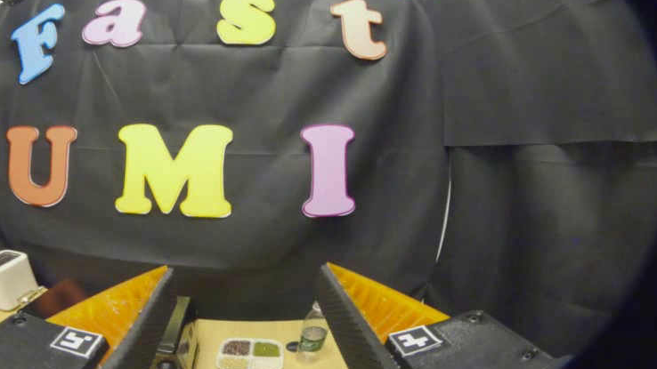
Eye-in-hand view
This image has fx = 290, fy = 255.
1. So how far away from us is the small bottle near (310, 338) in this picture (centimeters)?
About 56.0 cm from the camera.
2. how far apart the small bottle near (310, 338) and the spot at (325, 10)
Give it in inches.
The distance is about 41.1 in.
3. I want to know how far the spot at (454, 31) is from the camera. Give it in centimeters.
77.0 cm from the camera.
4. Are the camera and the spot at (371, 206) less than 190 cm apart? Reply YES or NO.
YES
